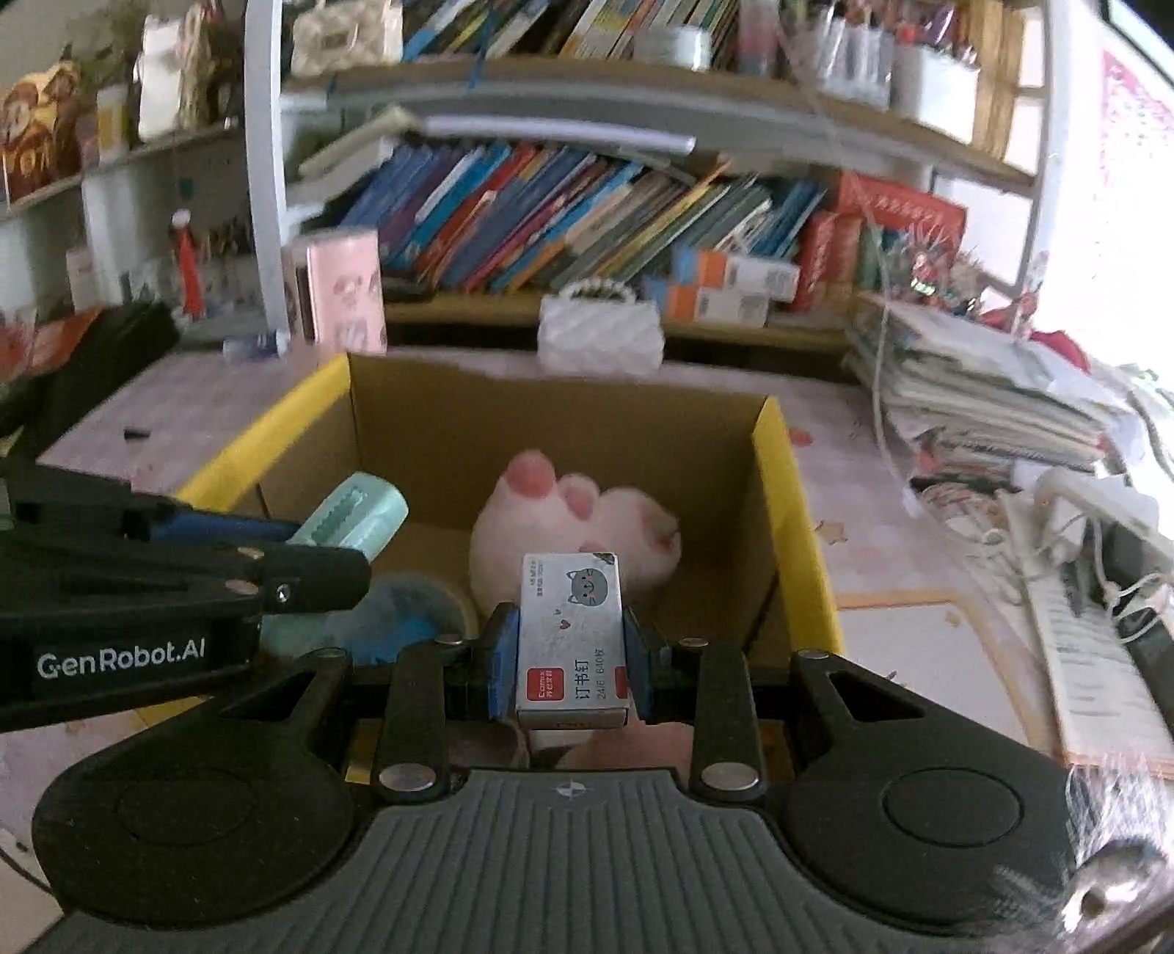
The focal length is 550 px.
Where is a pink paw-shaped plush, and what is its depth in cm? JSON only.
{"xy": [580, 529], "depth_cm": 25.4}
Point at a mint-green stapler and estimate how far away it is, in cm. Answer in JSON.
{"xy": [353, 522], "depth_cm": 16.6}
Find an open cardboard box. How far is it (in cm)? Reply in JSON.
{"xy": [800, 514], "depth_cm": 19.0}
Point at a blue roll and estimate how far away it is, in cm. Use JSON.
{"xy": [412, 617], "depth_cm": 25.2}
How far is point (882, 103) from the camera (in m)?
0.410
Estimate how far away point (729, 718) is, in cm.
6.7
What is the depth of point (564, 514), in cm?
25.5
